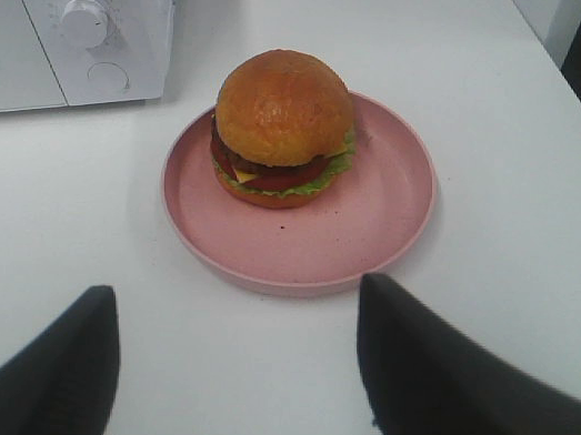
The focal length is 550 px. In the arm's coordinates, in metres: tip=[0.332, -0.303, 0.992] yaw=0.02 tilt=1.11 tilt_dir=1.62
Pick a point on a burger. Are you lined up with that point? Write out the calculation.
Burger: pixel (281, 127)
Spot straight below the gripper: below the image
Gap right in the image ~ 0.031 m
Gap up in the image ~ 0.227 m
Image right, in the arm's axes = (cos(yaw), sin(yaw)) = (cos(0.02), sin(0.02)) = (1.000, 0.020)
Image up, in the arm's axes = (-sin(yaw), cos(yaw)) = (-0.020, 1.000)
Move = gap right * image right + gap up * image up = 0.031 * (1.000, 0.020) + 0.227 * (-0.020, 1.000) = (0.026, 0.228) m
Target = tip + move = (0.332, -0.303) + (0.026, 0.228) = (0.358, -0.075) m
Distance to move = sqrt(0.026**2 + 0.228**2) = 0.229 m
Lined up (within 0.02 m)? 0.229 >= 0.02, so no
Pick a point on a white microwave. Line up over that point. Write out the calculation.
White microwave: pixel (6, 16)
Spot straight below the gripper: below the image
Gap right in the image ~ -0.183 m
Gap up in the image ~ 0.354 m
Image right, in the arm's axes = (cos(yaw), sin(yaw)) = (cos(0.02), sin(0.02)) = (1.000, 0.020)
Image up, in the arm's axes = (-sin(yaw), cos(yaw)) = (-0.020, 1.000)
Move = gap right * image right + gap up * image up = -0.183 * (1.000, 0.020) + 0.354 * (-0.020, 1.000) = (-0.190, 0.350) m
Target = tip + move = (0.332, -0.303) + (-0.190, 0.350) = (0.142, 0.047) m
Distance to move = sqrt((-0.190)**2 + 0.350**2) = 0.398 m
Lined up already (within 0.02 m)? 0.398 >= 0.02, so no
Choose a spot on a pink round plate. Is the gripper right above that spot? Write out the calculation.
Pink round plate: pixel (338, 240)
Spot straight below the gripper: below the image
Gap right in the image ~ 0.072 m
Gap up in the image ~ 0.189 m
Image right, in the arm's axes = (cos(yaw), sin(yaw)) = (cos(0.02), sin(0.02)) = (1.000, 0.020)
Image up, in the arm's axes = (-sin(yaw), cos(yaw)) = (-0.020, 1.000)
Move = gap right * image right + gap up * image up = 0.072 * (1.000, 0.020) + 0.189 * (-0.020, 1.000) = (0.068, 0.190) m
Target = tip + move = (0.332, -0.303) + (0.068, 0.190) = (0.400, -0.113) m
Distance to move = sqrt(0.068**2 + 0.190**2) = 0.202 m
Lined up (within 0.02 m)? 0.202 >= 0.02, so no
